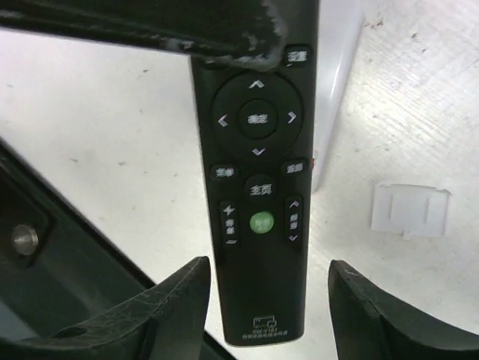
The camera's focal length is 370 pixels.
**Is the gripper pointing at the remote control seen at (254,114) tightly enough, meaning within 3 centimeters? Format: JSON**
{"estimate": false}

